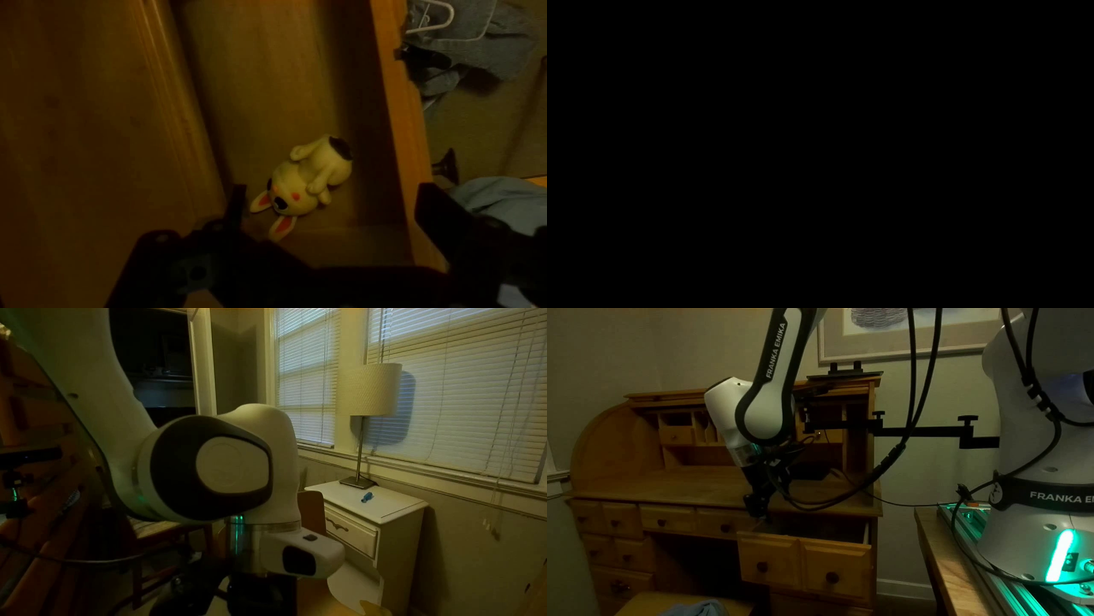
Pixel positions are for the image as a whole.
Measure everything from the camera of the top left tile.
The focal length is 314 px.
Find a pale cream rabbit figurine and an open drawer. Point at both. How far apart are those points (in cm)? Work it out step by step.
Pale cream rabbit figurine: pixel (299, 183), depth: about 30.7 cm
Open drawer: pixel (395, 107), depth: about 19.0 cm
Difference across the image: about 7.5 cm
Depth difference = 30.7 - 19.0 = 11.7 cm
Distance = sqrt(difference across the image^2 + depth difference^2) = sqrt(7.5^2 + 11.7^2) = 13.9 cm
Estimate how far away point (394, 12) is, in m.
0.181
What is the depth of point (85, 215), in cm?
26.0
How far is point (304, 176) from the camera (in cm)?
30.5
